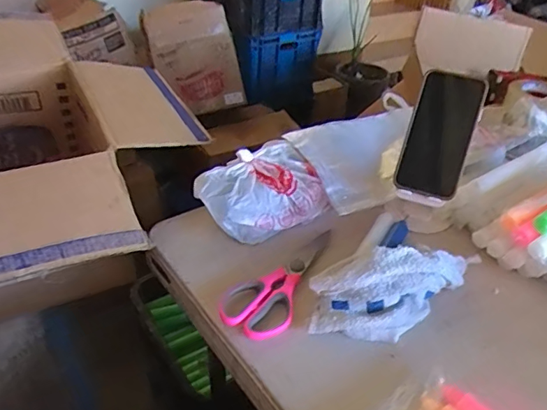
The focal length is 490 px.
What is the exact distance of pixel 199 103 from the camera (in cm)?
161.8

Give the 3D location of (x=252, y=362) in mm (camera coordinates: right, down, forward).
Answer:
(-21, 158, 484)

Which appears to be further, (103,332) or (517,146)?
(103,332)

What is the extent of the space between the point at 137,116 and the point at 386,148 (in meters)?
0.470

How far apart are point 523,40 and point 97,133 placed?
1.210m

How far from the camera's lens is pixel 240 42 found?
2.053 meters

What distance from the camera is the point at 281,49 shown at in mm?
2055

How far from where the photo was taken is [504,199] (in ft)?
2.008

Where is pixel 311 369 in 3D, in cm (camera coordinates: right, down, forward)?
(3.9, 16.7, 48.5)

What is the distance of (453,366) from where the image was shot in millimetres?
465

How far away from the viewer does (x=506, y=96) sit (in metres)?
1.042

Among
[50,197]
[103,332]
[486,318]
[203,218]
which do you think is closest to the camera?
[486,318]

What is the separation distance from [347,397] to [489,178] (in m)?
0.356

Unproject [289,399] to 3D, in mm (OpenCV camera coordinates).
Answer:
(15, 185, 453)

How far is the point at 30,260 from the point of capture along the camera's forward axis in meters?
0.518

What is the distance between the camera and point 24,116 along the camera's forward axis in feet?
2.790

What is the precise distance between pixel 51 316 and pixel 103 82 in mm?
381

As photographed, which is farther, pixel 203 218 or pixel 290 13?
pixel 290 13

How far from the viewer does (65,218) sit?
589mm

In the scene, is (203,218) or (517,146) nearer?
(203,218)

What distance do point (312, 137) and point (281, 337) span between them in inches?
11.88

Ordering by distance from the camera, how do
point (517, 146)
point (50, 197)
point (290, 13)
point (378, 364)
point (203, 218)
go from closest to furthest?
point (378, 364) < point (50, 197) < point (203, 218) < point (517, 146) < point (290, 13)

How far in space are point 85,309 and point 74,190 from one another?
0.753 m
